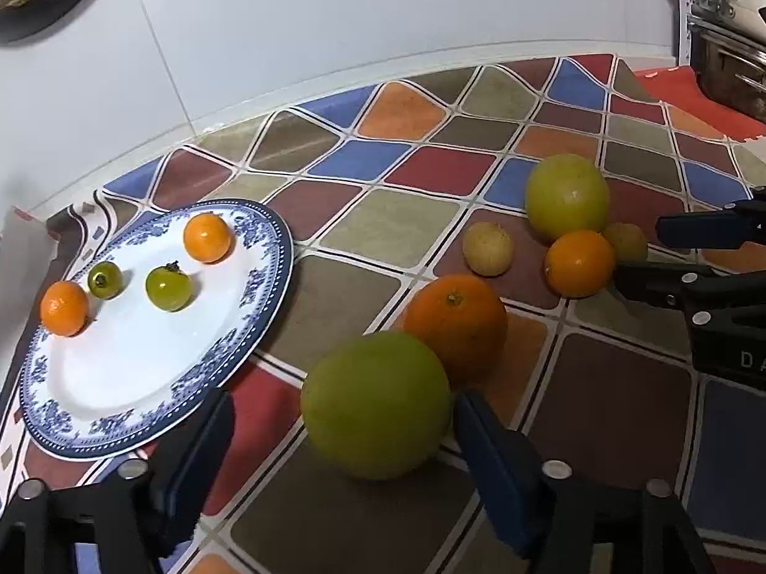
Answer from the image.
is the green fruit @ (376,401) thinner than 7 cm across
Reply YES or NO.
YES
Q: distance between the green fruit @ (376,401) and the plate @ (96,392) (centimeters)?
17.6 cm
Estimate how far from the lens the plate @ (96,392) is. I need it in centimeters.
18.5 cm
